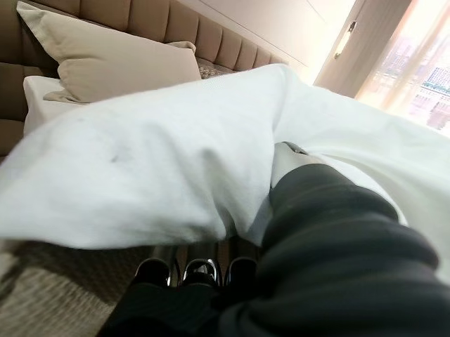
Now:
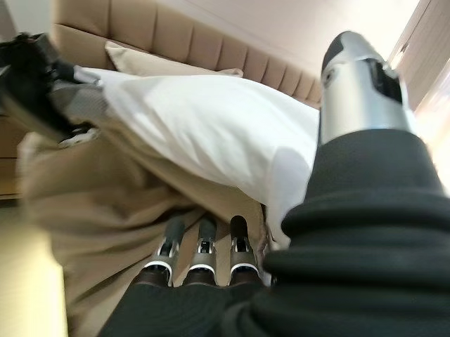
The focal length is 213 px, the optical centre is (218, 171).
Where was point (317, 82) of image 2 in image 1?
[273, 60]
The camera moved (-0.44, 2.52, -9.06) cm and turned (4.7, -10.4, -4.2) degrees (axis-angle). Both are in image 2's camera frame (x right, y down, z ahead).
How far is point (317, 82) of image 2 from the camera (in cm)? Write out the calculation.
Same point in image 1: (273, 60)
Lens distortion: small
Corrected for the turn = (273, 60) rotated by (-4.7, 10.4, 4.2) degrees = (321, 80)
Parallax in x = 321 − 317 = 4 px, too small to triangulate
Depth ≈ 170.6 cm
